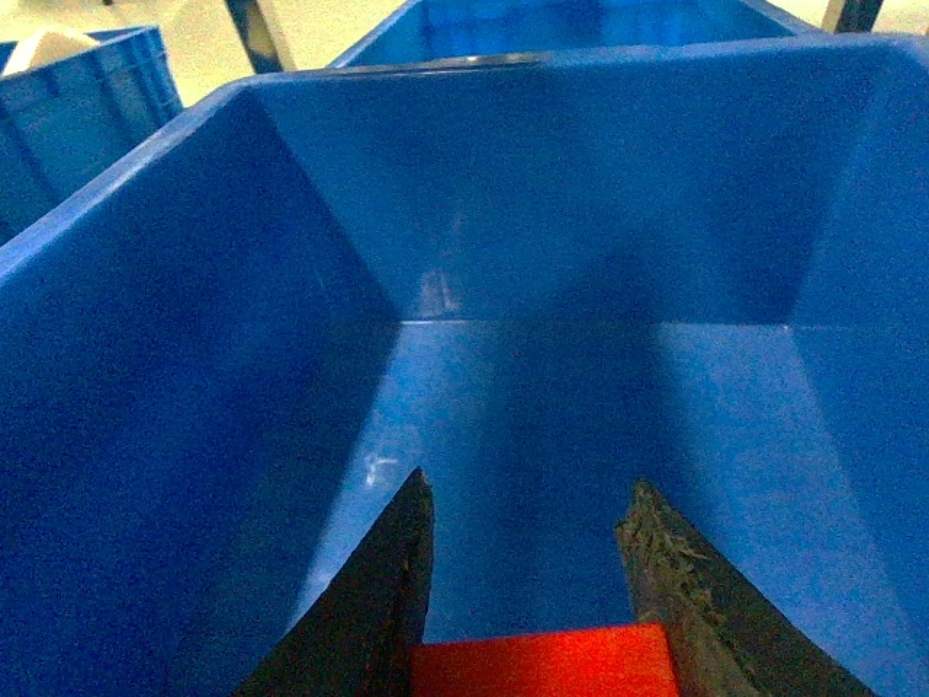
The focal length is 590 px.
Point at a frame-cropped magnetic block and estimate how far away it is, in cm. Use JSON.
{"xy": [546, 661], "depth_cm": 7.1}
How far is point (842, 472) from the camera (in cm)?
29.6
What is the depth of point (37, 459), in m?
0.199
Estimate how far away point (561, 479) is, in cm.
31.4
